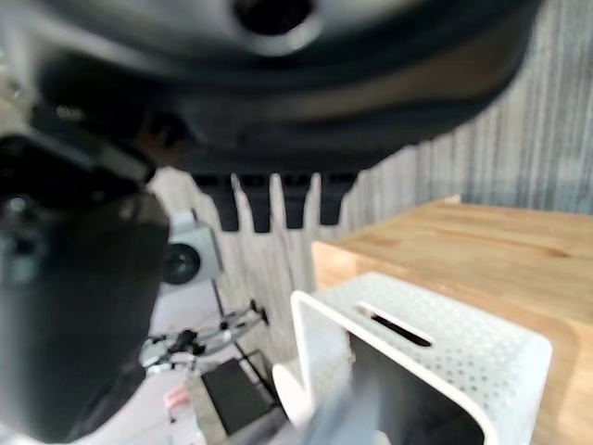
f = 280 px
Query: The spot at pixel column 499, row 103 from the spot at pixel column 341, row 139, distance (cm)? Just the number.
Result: 66.2
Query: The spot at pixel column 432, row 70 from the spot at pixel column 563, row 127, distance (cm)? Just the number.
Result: 63.7
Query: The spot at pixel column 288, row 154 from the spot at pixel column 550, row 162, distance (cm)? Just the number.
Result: 65.8
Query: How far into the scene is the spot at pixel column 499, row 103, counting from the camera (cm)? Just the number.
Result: 54.9
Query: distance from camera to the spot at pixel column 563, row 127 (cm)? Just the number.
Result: 48.3
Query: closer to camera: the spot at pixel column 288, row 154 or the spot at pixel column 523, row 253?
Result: spot at pixel column 288, row 154
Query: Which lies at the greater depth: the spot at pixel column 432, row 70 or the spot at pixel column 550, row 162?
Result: spot at pixel column 550, row 162
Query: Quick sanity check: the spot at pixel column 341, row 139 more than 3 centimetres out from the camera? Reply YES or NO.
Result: YES
